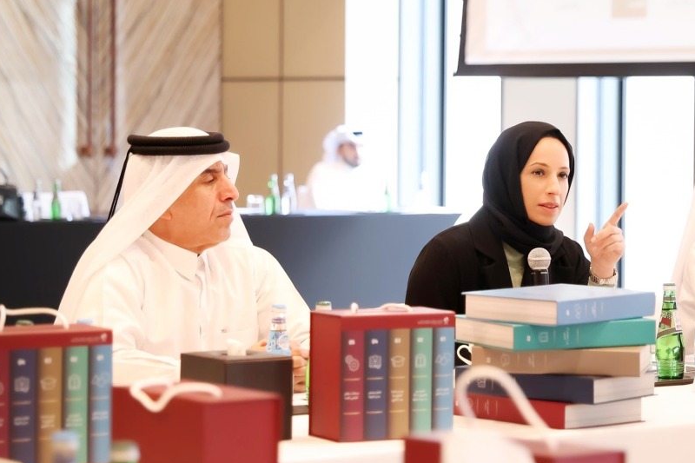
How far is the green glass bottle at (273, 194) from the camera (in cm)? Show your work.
Edge pixels: (271, 174), (273, 214)
Real size ~ 23.5 cm
Apparent size = sqrt((273 - 271)**2 + (214 - 174)**2) = 40 px
Focal length ~ 1270 px
Depth = focal length * real size / apparent size = 1270 * 23.5 / 40 = 746.1 cm
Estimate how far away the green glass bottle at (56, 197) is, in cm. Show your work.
Edge pixels: (55, 179), (57, 220)
Real size ~ 22.5 cm
Apparent size = sqrt((57 - 55)**2 + (220 - 179)**2) = 41 px
Depth = focal length * real size / apparent size = 1270 * 22.5 / 41 = 697.0 cm
